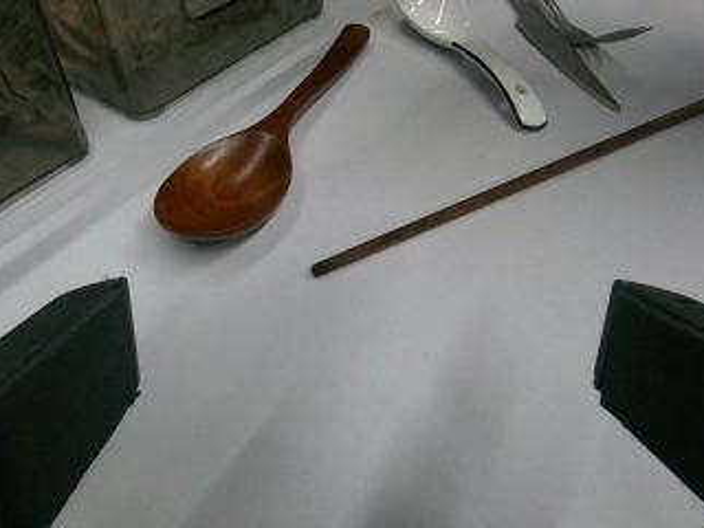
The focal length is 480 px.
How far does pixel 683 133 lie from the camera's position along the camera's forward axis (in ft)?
0.800

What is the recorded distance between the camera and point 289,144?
196 mm

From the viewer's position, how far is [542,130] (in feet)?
0.762

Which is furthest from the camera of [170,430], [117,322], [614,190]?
[614,190]

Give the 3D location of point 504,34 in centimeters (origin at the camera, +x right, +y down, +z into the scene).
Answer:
(9.2, -13.9, 29.3)

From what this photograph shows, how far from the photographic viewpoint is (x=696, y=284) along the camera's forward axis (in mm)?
182

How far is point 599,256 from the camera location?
18.5 centimetres

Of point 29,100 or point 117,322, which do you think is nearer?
point 117,322

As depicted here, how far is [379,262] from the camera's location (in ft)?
0.561

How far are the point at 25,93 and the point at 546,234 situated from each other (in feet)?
0.642

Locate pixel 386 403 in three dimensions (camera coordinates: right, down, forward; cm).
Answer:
(1.0, 4.0, 13.9)

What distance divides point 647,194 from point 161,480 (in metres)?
0.216

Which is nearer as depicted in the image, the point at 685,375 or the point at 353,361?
the point at 685,375

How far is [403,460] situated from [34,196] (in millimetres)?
161

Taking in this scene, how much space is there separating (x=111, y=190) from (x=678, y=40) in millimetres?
343

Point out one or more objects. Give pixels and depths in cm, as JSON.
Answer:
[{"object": "wooden spoon", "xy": [232, 188], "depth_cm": 17.4}, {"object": "single brown chopstick", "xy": [518, 183], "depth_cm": 20.5}]

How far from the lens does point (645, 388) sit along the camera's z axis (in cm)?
8.0

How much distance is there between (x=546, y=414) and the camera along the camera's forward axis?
0.469ft
